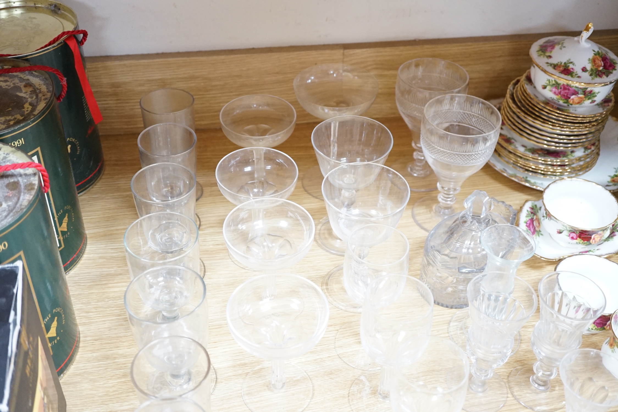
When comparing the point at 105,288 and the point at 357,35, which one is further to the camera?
the point at 357,35

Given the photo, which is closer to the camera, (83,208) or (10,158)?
(10,158)

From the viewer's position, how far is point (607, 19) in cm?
116

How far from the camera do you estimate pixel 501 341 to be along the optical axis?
70 cm

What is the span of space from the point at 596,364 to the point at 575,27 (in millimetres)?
741

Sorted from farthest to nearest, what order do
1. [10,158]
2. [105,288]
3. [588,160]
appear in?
[588,160] → [105,288] → [10,158]

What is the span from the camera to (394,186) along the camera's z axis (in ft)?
2.94

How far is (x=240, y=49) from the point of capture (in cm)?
107

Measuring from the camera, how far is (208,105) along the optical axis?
3.62ft

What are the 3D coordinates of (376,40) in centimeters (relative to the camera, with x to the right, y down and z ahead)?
(13, -31, 111)

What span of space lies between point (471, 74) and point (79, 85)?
2.37 ft

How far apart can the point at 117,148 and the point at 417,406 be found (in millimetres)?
726

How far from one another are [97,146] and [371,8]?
1.79 ft

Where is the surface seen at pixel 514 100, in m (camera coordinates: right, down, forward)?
(0.37, -0.19, 1.06)

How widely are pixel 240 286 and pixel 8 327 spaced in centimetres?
26

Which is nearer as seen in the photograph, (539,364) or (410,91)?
(539,364)

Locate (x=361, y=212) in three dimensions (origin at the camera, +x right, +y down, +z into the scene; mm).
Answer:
(84, 10, 933)

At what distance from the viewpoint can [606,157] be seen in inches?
42.6

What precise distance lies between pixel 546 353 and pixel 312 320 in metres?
0.29

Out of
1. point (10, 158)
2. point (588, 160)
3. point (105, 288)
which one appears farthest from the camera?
point (588, 160)

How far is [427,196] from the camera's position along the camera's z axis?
1043 millimetres

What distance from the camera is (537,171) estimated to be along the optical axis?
103 centimetres

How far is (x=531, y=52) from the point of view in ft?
3.30
